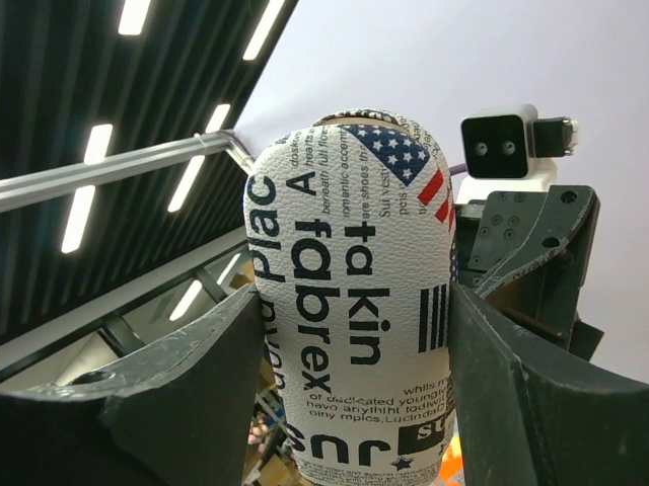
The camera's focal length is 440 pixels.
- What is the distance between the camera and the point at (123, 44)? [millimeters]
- 1991mm.
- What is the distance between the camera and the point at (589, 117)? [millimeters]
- 598mm.
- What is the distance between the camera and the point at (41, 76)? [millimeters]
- 1836mm.
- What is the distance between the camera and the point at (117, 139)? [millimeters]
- 2448mm.
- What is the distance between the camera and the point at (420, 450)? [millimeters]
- 143mm.
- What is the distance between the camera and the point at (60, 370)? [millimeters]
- 3876mm.
